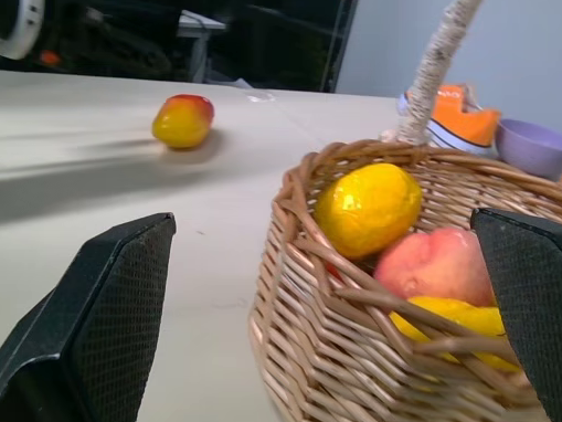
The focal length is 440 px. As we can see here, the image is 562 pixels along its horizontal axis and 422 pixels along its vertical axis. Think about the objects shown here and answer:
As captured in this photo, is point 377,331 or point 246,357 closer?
point 377,331

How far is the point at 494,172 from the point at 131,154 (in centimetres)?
32.4

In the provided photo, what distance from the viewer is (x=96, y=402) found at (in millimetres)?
62

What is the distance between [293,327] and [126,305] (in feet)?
0.422

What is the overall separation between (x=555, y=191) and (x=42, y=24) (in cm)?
37.8

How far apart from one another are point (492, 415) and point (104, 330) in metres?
0.131

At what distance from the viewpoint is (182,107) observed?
1.446 feet

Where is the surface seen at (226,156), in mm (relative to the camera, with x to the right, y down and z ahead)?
(-58, -59, 474)

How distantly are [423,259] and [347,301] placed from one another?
9.4 centimetres

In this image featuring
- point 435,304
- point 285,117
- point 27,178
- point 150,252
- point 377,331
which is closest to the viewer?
point 150,252

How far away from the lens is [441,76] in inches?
10.51

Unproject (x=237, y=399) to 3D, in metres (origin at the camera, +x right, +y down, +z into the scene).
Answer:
(-0.021, 0.093, 0.214)

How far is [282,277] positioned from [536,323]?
0.397 feet

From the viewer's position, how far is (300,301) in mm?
182

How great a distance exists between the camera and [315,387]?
18.1cm

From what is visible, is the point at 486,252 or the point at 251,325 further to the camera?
the point at 251,325

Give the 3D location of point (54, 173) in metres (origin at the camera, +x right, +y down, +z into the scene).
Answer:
(-0.191, -0.031, 0.368)

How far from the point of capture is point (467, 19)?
0.798 feet

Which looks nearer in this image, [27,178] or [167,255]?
[167,255]

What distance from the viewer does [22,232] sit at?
0.961 feet

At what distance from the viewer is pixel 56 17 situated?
1.174 ft

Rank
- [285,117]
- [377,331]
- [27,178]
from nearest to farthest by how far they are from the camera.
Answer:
[377,331]
[27,178]
[285,117]

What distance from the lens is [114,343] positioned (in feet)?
0.219
